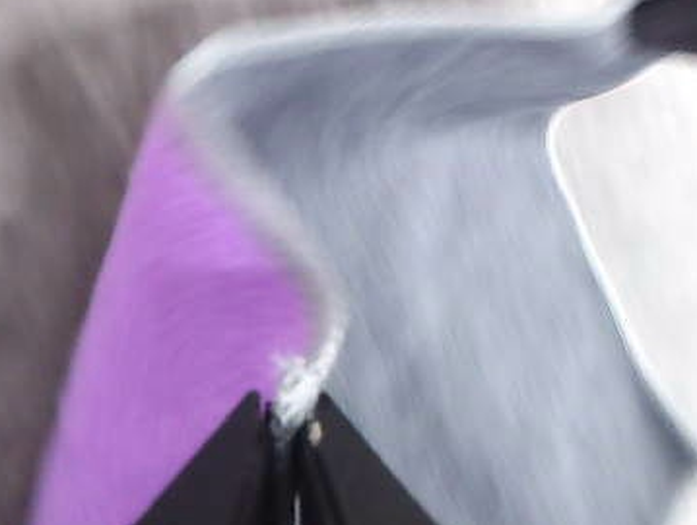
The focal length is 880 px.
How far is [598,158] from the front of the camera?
0.34m

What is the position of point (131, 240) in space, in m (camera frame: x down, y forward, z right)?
(-0.004, 0.166, -0.041)

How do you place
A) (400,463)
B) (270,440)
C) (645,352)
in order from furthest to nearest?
1. (645,352)
2. (400,463)
3. (270,440)

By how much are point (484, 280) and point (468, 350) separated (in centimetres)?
2.4

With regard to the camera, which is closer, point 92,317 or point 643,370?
point 92,317

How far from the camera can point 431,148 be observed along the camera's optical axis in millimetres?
253

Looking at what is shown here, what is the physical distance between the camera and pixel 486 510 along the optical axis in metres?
0.24

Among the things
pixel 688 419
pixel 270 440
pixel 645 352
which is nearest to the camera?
pixel 270 440

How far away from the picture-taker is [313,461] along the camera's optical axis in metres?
0.10

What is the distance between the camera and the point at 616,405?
0.31 metres

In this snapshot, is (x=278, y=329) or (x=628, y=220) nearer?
(x=278, y=329)

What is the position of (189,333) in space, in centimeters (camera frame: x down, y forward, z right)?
(1.3, 16.0, -2.9)

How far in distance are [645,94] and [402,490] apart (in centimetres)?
32.7

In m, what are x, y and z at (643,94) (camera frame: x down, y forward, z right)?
(-0.072, 0.385, 0.126)

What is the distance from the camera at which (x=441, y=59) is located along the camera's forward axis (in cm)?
24.3

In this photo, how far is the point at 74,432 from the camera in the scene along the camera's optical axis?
152mm

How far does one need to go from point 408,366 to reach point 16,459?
109 millimetres

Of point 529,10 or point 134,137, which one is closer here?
point 134,137

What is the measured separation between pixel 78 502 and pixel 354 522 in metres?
0.07

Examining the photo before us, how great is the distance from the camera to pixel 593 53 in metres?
0.28

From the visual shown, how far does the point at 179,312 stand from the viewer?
0.530 feet

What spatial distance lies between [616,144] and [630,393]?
100 mm
